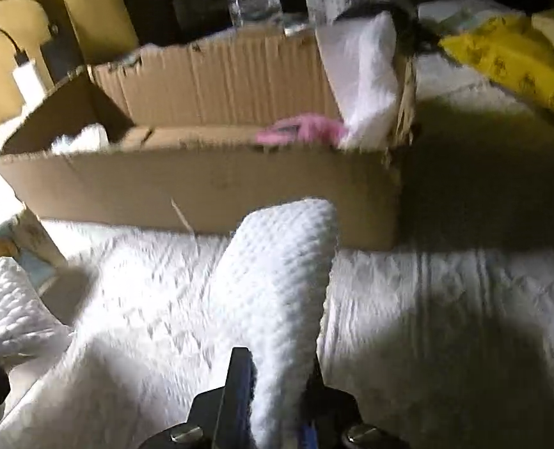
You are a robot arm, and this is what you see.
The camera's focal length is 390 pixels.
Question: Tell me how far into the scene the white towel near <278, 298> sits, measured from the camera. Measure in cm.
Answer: 10.9

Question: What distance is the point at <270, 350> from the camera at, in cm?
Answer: 9.9

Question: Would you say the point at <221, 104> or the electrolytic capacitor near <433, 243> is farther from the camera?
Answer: No electrolytic capacitor in this image.

